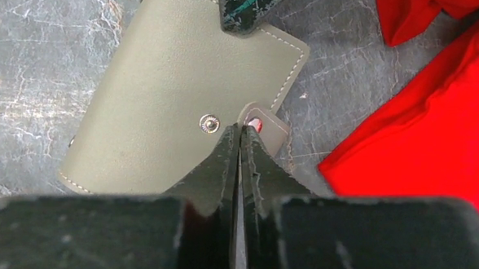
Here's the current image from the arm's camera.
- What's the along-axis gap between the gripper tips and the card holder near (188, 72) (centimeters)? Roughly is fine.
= 2
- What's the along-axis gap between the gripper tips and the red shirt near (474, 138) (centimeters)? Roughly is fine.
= 3
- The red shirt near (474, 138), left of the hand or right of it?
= right
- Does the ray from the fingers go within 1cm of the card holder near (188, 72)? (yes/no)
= No.
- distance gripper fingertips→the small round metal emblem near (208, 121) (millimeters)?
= 15
